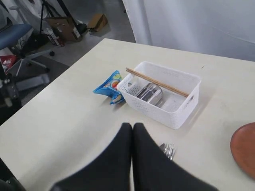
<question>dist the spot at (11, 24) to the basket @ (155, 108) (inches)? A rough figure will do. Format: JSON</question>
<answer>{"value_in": 113}</answer>
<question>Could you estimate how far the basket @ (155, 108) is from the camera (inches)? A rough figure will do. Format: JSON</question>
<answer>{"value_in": 20}</answer>
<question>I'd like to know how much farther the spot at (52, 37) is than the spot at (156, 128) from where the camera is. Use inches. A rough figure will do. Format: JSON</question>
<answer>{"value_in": 100}</answer>
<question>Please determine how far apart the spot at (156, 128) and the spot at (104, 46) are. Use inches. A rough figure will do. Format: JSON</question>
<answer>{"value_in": 23}</answer>
